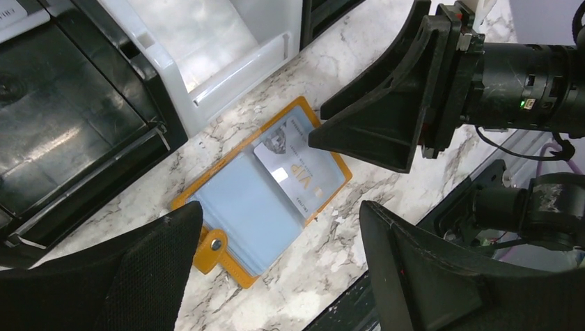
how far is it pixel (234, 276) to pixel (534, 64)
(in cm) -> Estimated: 26.6 centimeters.
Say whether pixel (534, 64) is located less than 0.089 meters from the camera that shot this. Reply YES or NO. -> NO
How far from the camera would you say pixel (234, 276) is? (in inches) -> It's about 10.2 inches away.
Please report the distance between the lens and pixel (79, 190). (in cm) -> It's roughly 17.1 centimeters from the lens.
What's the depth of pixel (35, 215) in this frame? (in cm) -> The camera is 16.1 centimeters from pixel (35, 215).
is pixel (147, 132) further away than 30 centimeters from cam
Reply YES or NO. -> NO
